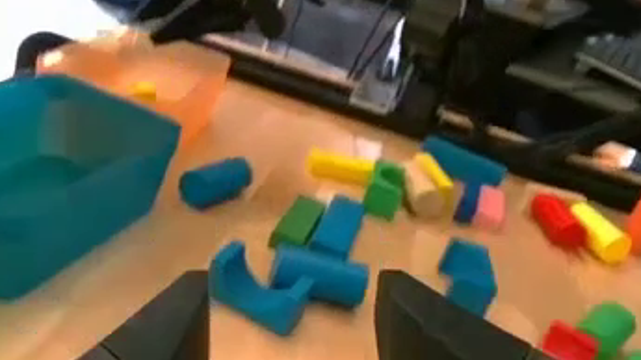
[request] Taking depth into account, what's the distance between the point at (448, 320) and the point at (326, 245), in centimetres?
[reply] Around 36.7 centimetres
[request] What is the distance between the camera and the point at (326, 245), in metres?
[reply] Around 0.452 metres
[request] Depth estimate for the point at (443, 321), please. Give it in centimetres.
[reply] Around 8.6 centimetres
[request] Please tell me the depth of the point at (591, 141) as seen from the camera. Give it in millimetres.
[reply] Around 766 millimetres
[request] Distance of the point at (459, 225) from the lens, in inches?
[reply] Around 23.0 inches
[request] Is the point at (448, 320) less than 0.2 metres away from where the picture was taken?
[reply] Yep
